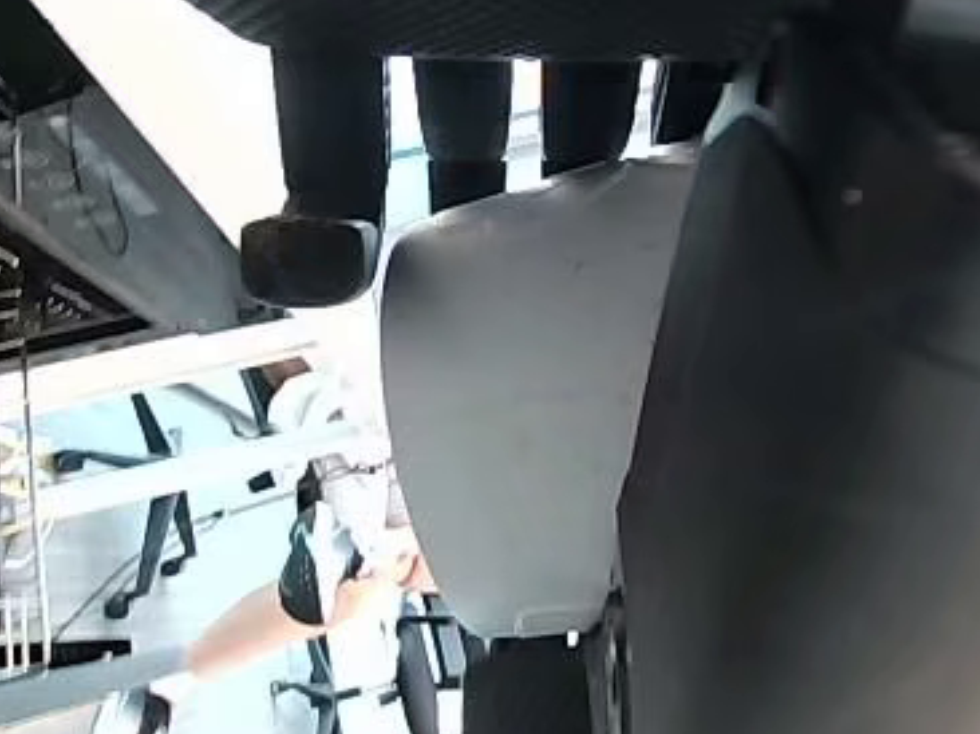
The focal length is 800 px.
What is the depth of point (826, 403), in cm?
5.3
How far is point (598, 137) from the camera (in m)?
0.140
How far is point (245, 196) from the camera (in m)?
0.438
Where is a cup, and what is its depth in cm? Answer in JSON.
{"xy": [510, 389], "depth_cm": 10.7}
